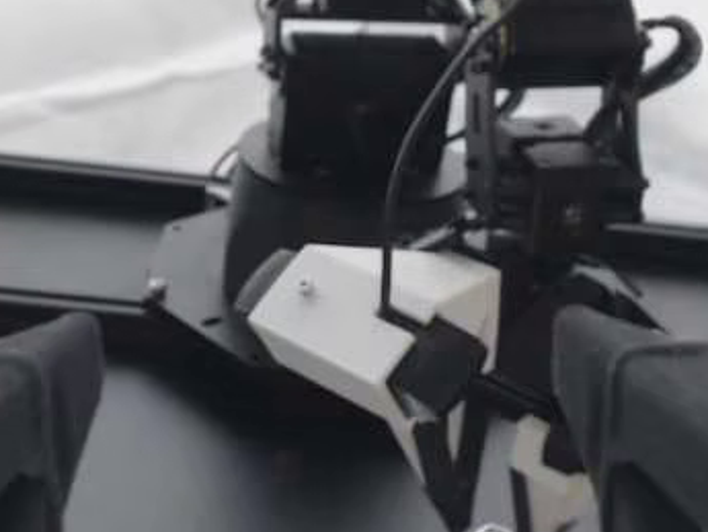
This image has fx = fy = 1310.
1. What depth would a depth sensor at the camera report for point x=107, y=506?
53.0 centimetres.
2. Estimate the true distance between point x=331, y=284 and point x=107, y=506.
15.9 centimetres.
3. Is point x=284, y=220 set back farther from the camera than point x=33, y=187?
No.
4. Point x=368, y=268 vs point x=358, y=171: is the first one nearer the camera?
Yes.
5. In terms of distance from the camera, does point x=331, y=284 exceed point x=368, y=498?
No.
6. Kindly provide the distance between point x=368, y=268 and point x=358, y=171.
17.7 centimetres.
7. What's the length of the vector from point x=284, y=220 to point x=33, y=187?
26.2 centimetres.
